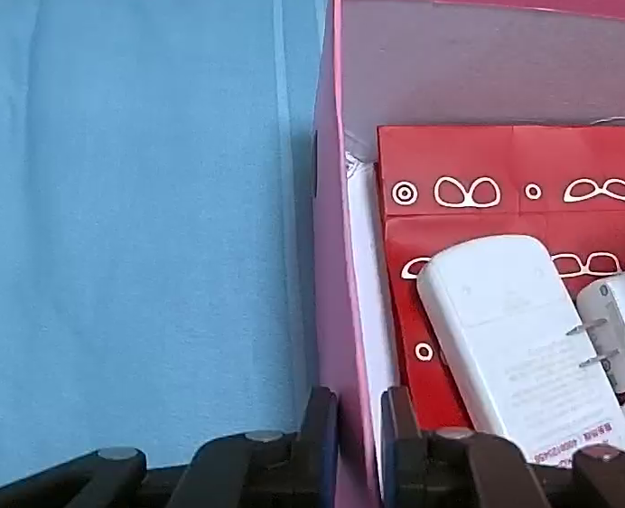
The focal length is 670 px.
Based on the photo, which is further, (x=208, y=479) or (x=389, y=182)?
(x=389, y=182)

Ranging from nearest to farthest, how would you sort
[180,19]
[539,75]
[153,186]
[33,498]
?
[33,498] → [539,75] → [153,186] → [180,19]

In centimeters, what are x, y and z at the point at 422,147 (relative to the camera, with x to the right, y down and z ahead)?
(4.4, -4.3, 27.0)

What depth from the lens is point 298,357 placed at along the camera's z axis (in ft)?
0.83

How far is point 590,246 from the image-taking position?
259 millimetres

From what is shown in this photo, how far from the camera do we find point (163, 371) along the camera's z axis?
0.807 ft

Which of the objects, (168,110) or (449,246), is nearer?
(449,246)

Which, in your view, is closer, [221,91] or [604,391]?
[604,391]

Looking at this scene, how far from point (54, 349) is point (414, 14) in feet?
0.60

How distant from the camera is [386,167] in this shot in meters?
0.27

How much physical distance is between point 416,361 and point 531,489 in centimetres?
14.6

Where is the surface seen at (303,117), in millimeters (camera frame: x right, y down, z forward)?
(-4, -65, 315)

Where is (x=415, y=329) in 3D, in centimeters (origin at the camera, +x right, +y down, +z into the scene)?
(3.7, 2.7, 23.7)

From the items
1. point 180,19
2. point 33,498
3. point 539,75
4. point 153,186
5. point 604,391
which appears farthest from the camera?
point 180,19

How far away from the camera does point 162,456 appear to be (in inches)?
9.05

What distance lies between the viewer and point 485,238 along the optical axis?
244 mm

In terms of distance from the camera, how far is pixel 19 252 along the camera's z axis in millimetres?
265

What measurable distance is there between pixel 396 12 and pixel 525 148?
0.09 meters

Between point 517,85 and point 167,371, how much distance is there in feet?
0.58

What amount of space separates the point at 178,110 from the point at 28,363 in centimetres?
13.8

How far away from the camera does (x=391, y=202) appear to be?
26.2 centimetres

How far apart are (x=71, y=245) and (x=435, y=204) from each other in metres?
0.15

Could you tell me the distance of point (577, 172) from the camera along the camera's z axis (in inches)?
10.55
